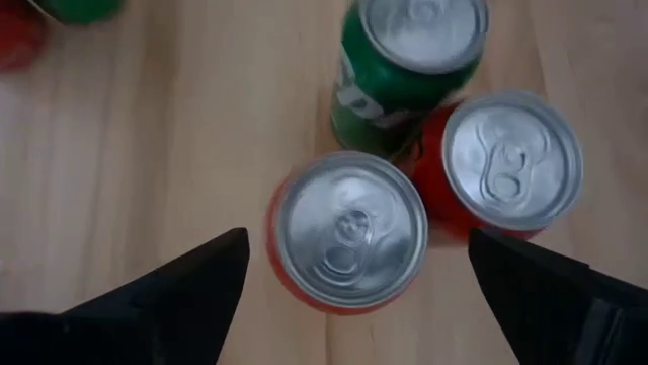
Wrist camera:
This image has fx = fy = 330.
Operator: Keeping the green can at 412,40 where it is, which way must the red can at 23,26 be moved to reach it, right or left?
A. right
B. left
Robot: A.
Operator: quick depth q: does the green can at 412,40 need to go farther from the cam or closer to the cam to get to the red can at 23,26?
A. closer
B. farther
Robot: B.
